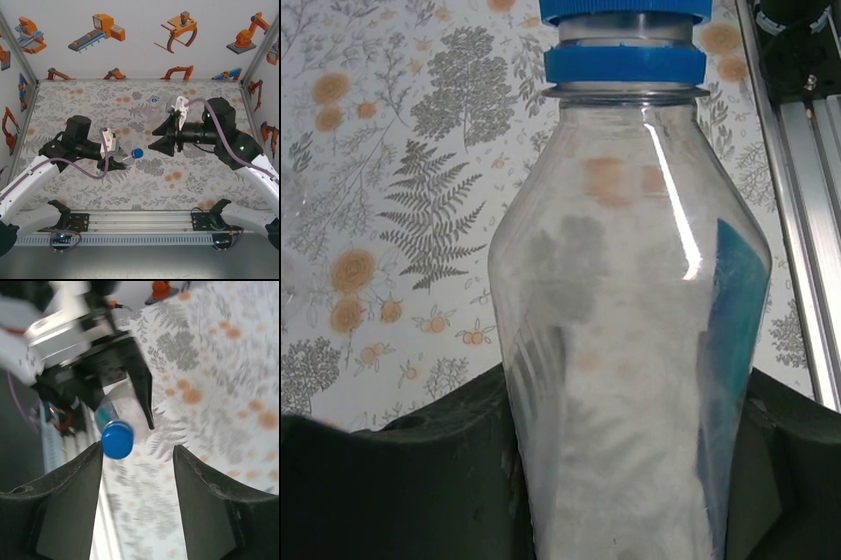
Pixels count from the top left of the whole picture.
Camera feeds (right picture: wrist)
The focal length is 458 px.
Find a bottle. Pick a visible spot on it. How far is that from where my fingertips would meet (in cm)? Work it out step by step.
Where the fingertips would meet: at (630, 338), depth ≈ 14.9 cm
Bottle: at (631, 351), depth ≈ 7.5 cm
Ahead = object depth - fingertip depth = 7.5 - 14.9 = -7.4 cm
Right of the fingertips ≈ 0.0 cm
Down from the fingertips ≈ -0.7 cm
Distance = sqrt(ahead^2 + right^2 + down^2) = sqrt((-7.4)^2 + 0.0^2 + (-0.7)^2) = 7.4 cm
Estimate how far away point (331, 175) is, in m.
0.434
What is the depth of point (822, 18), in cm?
42.8
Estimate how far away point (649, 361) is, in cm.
7.6
